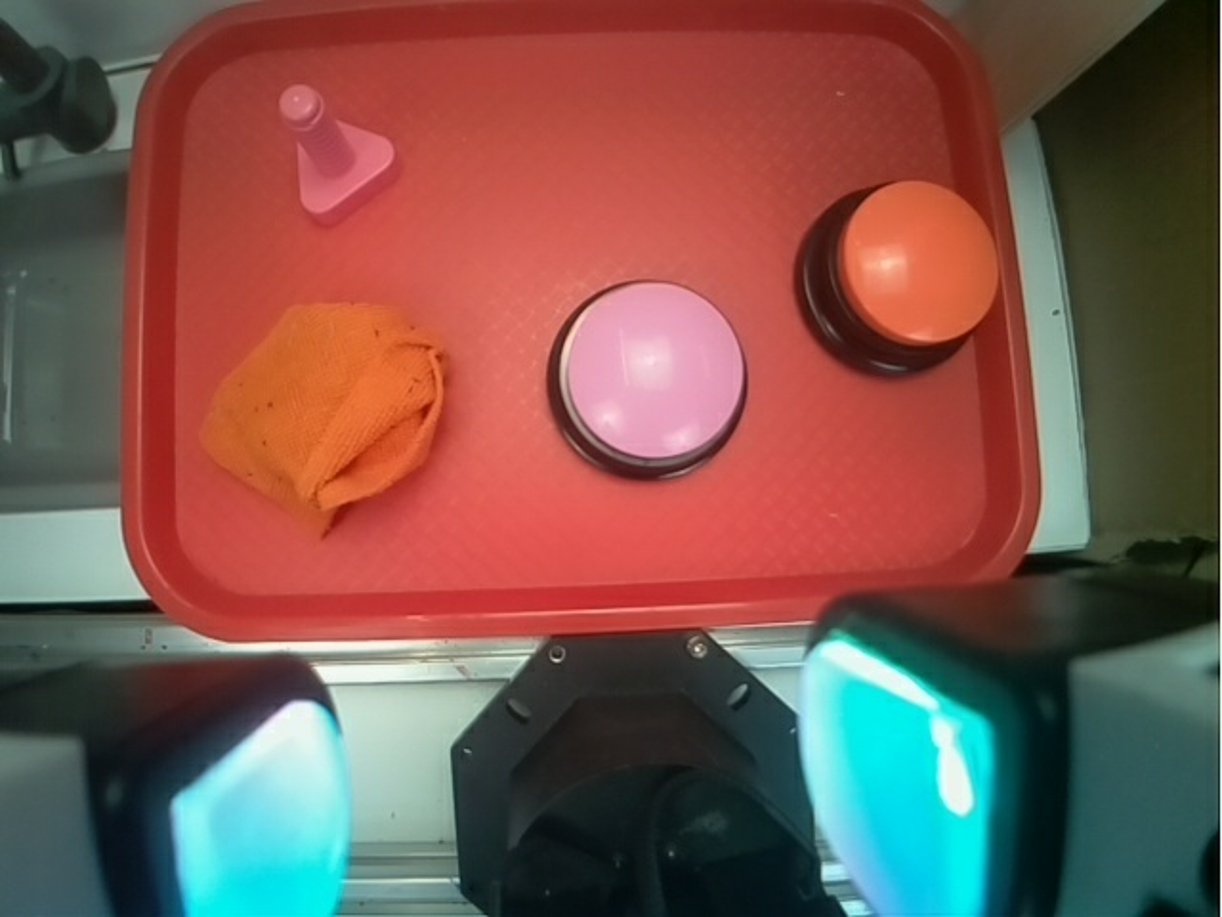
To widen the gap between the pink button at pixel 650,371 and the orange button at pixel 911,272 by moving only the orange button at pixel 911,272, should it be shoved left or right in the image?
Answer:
right
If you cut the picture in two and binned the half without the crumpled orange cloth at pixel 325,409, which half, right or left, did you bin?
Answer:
right
